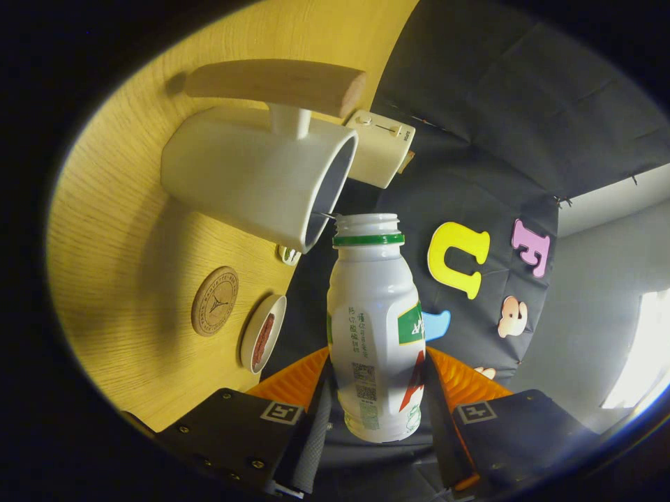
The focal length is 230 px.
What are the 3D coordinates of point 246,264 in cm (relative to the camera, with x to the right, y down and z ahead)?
(-11.6, 1.9, 28.2)

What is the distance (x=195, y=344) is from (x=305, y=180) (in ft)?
0.69

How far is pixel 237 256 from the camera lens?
0.25 meters

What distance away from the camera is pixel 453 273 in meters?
0.78

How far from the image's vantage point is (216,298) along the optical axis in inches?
8.20

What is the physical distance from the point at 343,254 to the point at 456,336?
88.6 centimetres

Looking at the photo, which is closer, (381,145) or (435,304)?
(381,145)

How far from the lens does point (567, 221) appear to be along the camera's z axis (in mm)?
827

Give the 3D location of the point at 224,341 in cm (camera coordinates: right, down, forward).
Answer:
(-15.9, 13.6, 26.6)

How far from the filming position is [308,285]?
2.563 ft

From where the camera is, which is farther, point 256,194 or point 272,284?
point 272,284

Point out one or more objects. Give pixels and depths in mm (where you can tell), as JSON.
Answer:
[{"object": "round cork coaster", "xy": [214, 302], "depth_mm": 205}, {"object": "small white dish", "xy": [263, 342]}, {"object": "white cup", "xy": [259, 177], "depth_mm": 101}, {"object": "white bottle", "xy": [375, 328], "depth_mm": 95}, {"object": "switch", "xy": [395, 130], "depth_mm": 445}, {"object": "wooden desk", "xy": [118, 229]}]

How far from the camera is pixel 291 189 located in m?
0.10

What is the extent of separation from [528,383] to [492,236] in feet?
3.56

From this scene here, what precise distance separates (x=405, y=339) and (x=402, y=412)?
5.9 centimetres

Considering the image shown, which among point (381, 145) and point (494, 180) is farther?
point (494, 180)

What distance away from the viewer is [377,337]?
95mm

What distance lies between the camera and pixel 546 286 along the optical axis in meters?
0.77
